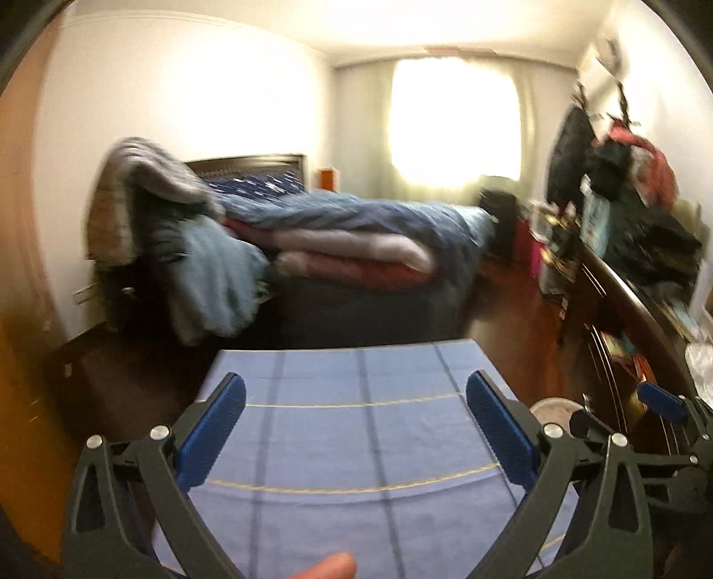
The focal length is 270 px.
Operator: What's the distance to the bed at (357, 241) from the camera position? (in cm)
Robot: 81.3 cm.
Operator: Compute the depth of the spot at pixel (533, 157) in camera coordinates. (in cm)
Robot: 231.6 cm.
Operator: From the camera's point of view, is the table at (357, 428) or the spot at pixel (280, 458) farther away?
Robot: The table at (357, 428).
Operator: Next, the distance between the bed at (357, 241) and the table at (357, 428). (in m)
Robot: 0.562 m.
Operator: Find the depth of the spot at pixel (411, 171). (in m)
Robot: 3.095 m.
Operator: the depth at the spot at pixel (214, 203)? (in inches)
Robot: 32.3 in.
